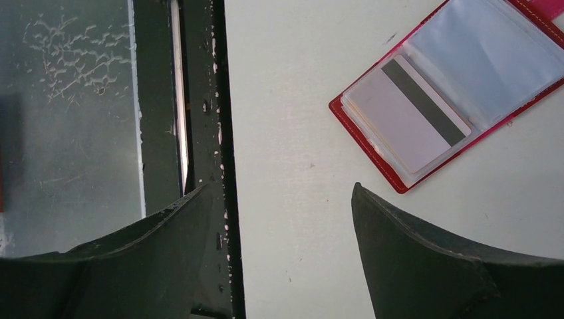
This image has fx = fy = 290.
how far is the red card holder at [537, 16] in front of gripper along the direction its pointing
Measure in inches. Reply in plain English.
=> Looking down the gripper's axis, the fingertips are behind the red card holder at [537, 16] by 5.2 in.
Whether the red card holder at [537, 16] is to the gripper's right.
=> Yes.
